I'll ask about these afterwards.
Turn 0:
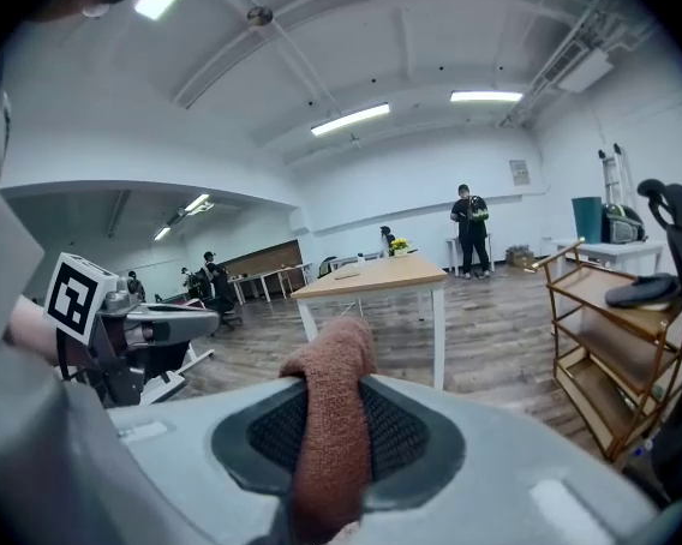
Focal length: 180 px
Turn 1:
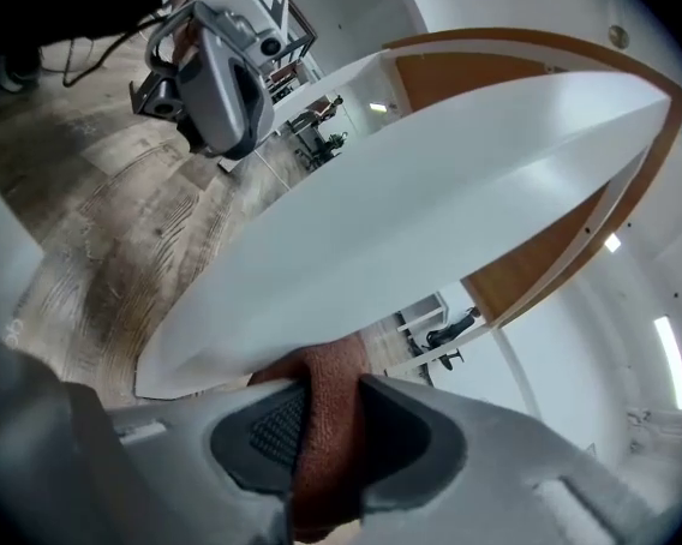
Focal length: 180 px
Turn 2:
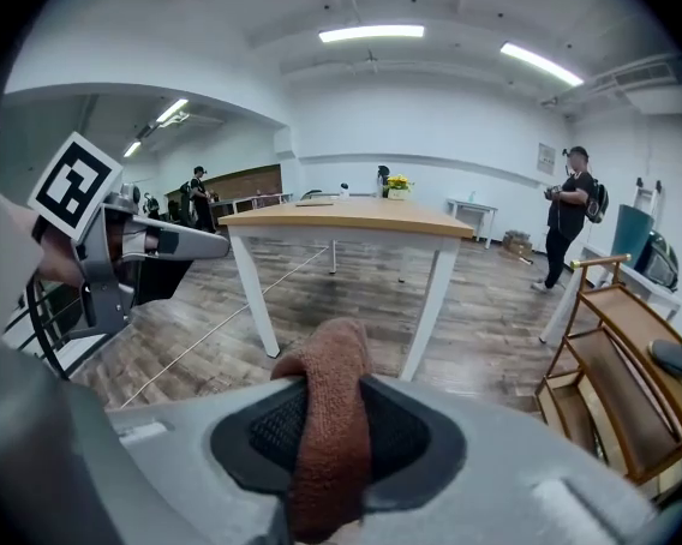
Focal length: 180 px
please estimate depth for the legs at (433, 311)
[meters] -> About 0.5 meters.
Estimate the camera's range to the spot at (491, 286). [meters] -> About 1.6 meters.
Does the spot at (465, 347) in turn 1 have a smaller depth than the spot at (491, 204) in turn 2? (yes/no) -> Yes.
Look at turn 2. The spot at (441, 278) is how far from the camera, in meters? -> About 0.5 meters.
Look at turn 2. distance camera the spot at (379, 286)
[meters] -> About 1.6 meters.
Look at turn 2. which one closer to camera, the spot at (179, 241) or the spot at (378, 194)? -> The spot at (179, 241).
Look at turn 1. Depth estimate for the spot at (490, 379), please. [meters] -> About 2.0 meters.
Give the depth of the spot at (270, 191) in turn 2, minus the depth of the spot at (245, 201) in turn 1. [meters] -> 3.3 meters.
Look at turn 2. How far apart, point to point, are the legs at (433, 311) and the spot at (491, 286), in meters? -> About 1.7 meters.
